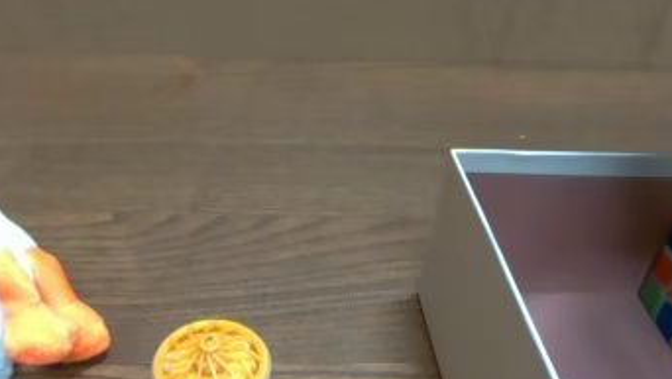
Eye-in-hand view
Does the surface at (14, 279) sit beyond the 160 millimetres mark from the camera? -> Yes
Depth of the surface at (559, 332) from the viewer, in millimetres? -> Approximately 340 millimetres
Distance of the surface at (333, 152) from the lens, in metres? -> Approximately 0.473 metres
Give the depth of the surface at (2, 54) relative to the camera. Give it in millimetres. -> Approximately 572 millimetres
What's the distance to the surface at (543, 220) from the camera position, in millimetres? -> Approximately 327 millimetres
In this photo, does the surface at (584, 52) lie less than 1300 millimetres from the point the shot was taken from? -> Yes
